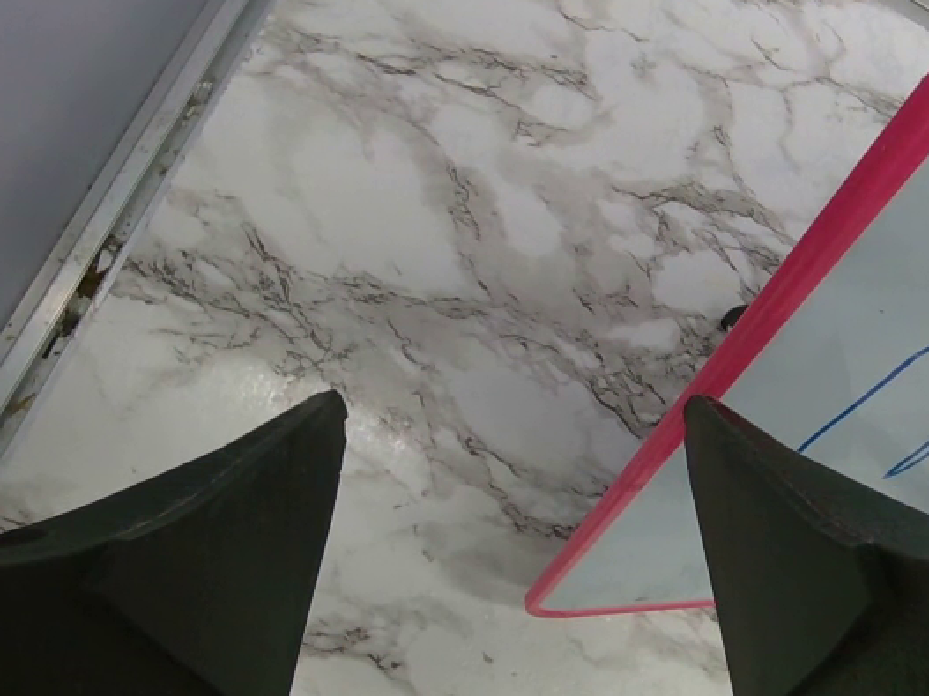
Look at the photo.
The gripper tips — how far from the board near x=921, y=346?
Answer: 8.7 centimetres
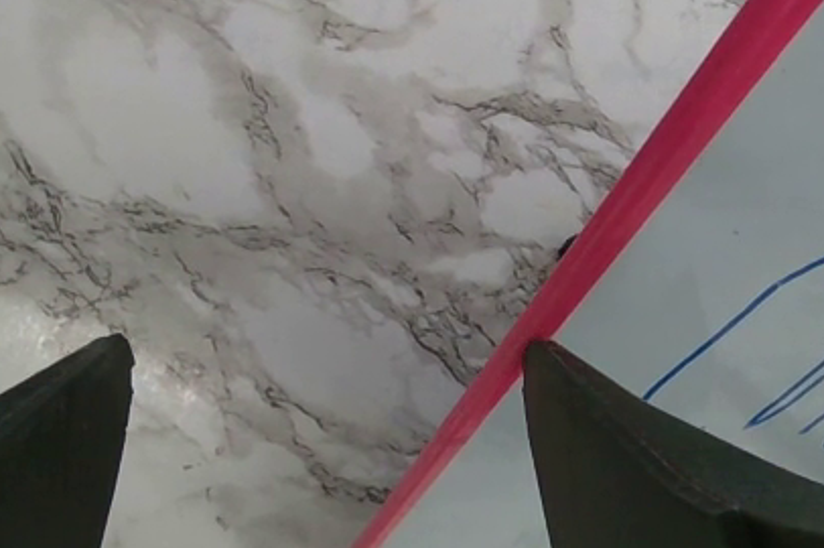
The gripper tips — how far from the board near x=786, y=277?
Answer: 8.5 centimetres
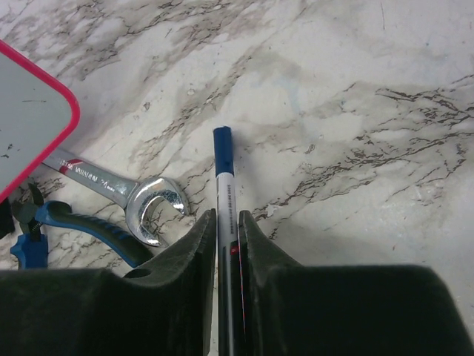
The gripper tips — how far from the shiny metal handle near x=117, y=188?
Answer: 11.4 centimetres
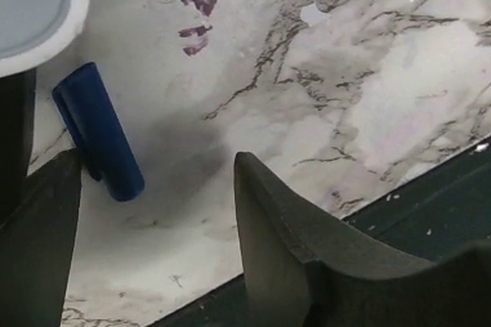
The gripper tips — how far from the blue marker cap near x=81, y=98?
Answer: 2.9 centimetres
